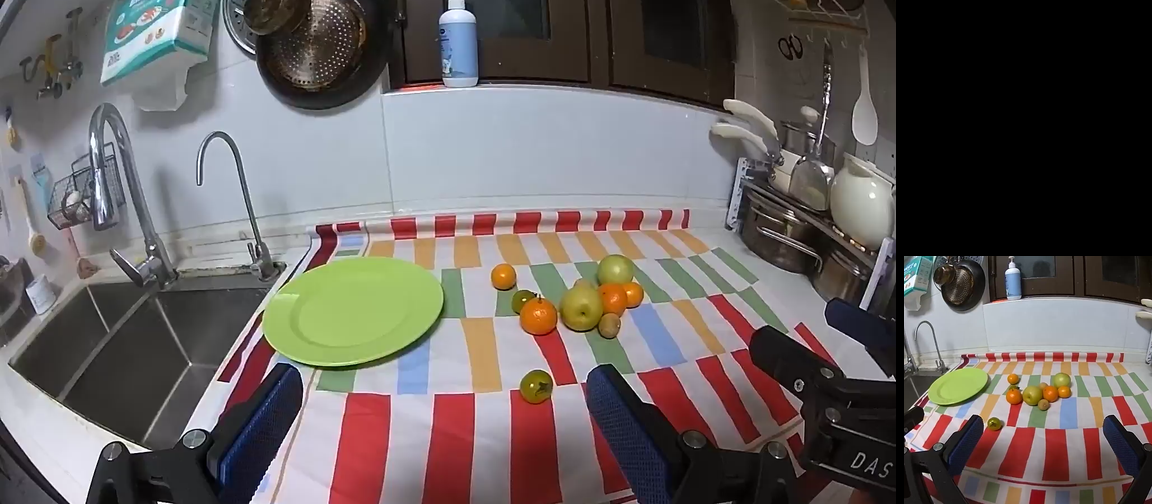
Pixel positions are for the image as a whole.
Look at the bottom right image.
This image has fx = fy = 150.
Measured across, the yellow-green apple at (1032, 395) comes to 4.7 cm.
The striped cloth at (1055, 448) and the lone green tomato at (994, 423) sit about 13.4 cm from each other.
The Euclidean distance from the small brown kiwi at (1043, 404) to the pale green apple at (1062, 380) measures 9.5 cm.
